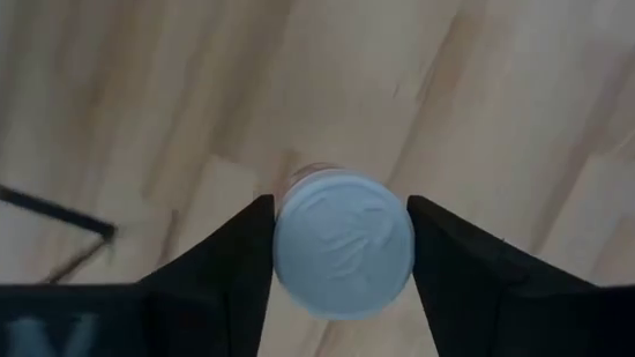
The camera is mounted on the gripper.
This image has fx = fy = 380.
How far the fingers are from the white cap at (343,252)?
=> 0.018 m.
